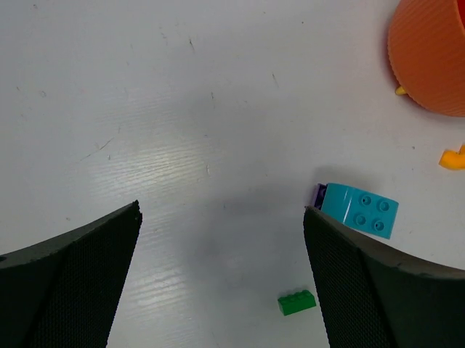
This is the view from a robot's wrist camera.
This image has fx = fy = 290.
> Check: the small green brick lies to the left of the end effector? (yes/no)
no
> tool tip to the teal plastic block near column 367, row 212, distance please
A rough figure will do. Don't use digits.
one hundred forty millimetres
